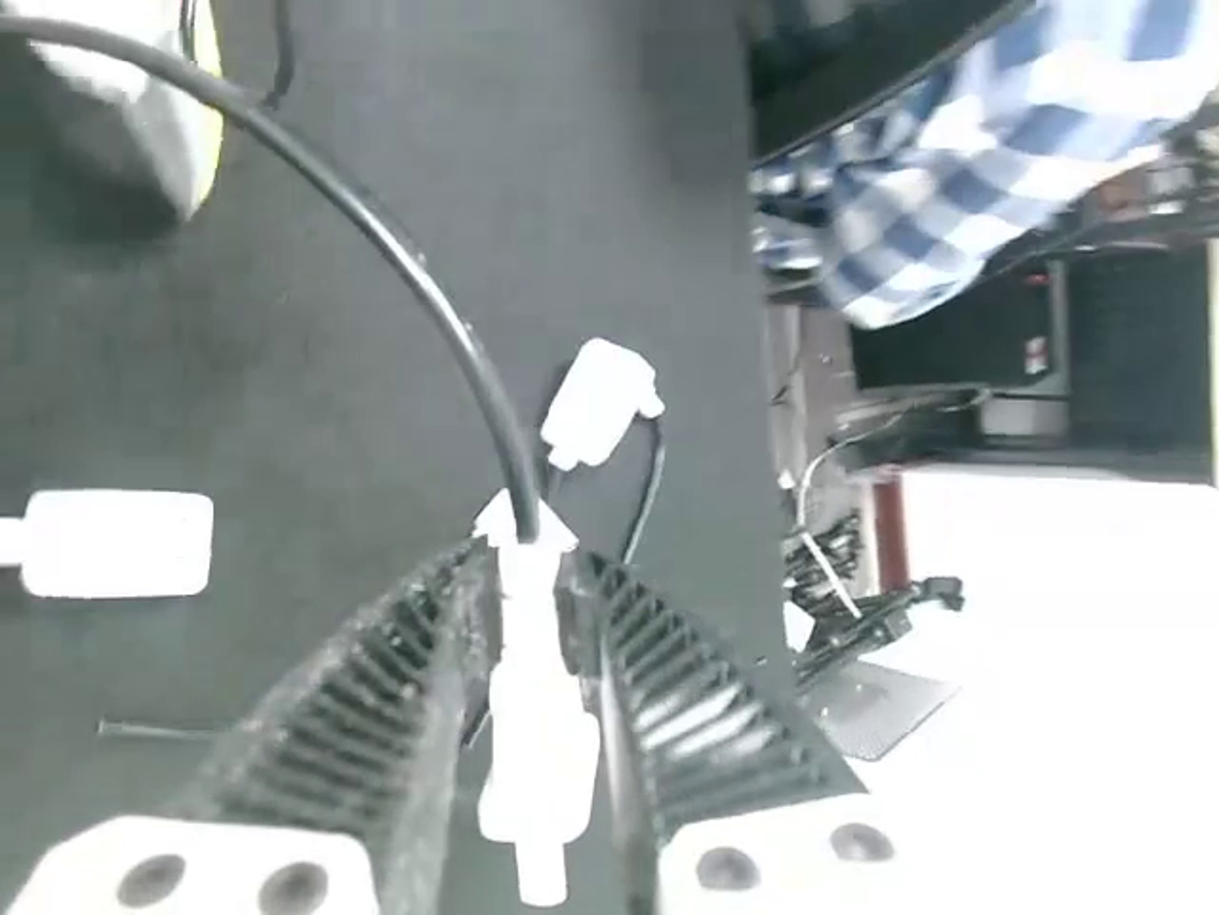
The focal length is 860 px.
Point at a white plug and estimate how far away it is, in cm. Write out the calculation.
Pixel: (82, 542)
Edge pixels: (106, 490), (106, 597)
Size in the image = 597 - 490 = 107 px
Actual size ≈ 3.3 cm
Depth = focal length * actual size / size in the image = 860 * 3.3 / 107 = 26.5 cm
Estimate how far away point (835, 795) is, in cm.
8.7
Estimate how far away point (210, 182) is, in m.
0.295
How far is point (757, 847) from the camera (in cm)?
7.6
